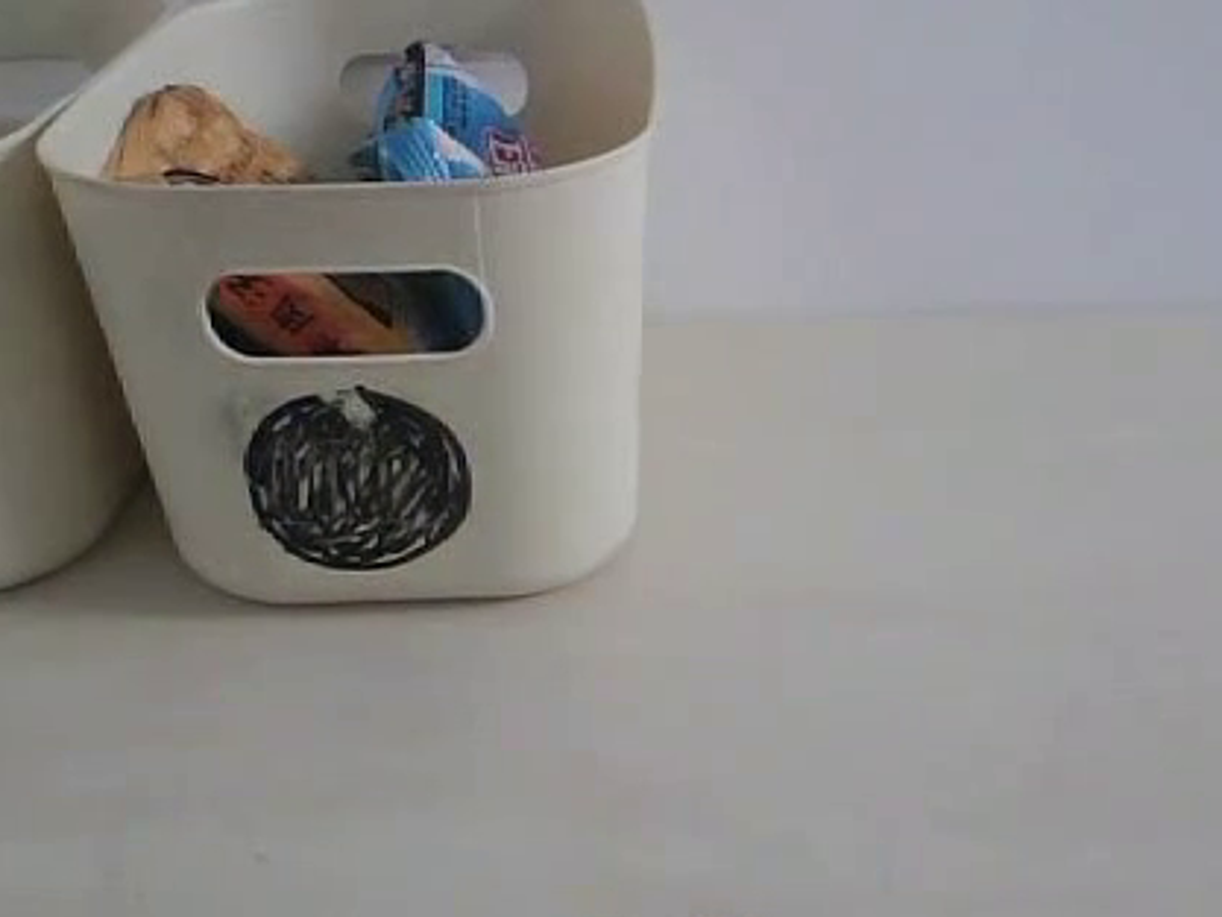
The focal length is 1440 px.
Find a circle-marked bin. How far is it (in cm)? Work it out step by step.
Position in the image: (484, 481)
Edges: (95, 301), (640, 301)
Apparent size = 640 - 95 = 545 px
Actual size ≈ 15.8 cm
Depth = focal length * actual size / apparent size = 1440 * 15.8 / 545 = 41.7 cm
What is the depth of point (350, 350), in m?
0.443
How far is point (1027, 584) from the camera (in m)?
0.481
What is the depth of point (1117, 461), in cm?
55.1
